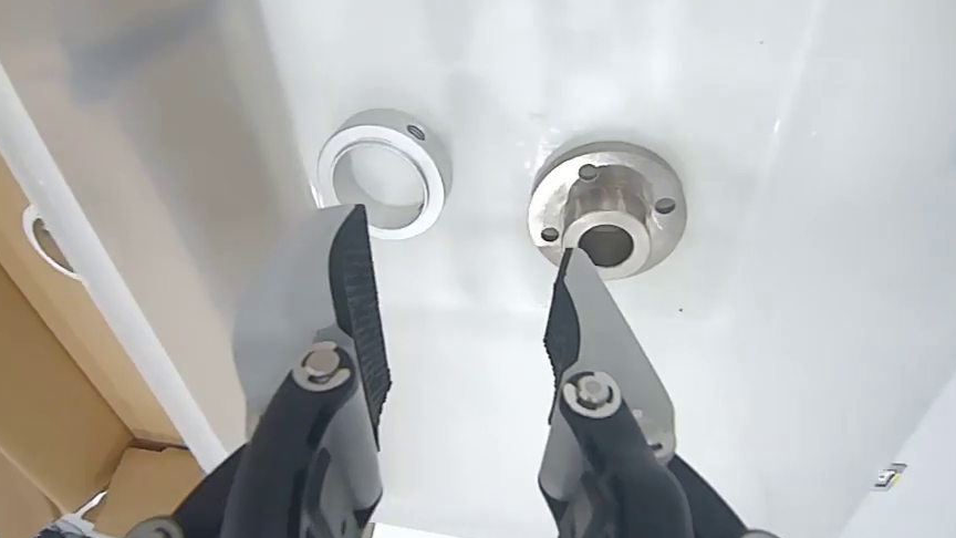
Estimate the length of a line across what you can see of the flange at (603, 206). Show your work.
Physical span ≈ 5.4 cm
Endpoints: (535, 186), (683, 230)
Span in the image = √((683 - 535)² + (230 - 186)²) = 154 px
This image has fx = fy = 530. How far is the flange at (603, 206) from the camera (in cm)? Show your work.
Distance from the camera = focal length · physical span / span in the image = 530 · 5.4 / 154 = 18.6 cm
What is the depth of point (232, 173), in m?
0.186
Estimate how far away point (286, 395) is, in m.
0.085
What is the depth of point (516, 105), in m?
0.181
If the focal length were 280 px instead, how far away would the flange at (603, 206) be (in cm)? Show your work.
Distance from the camera = focal length · physical span / span in the image = 280 · 5.4 / 154 = 9.8 cm
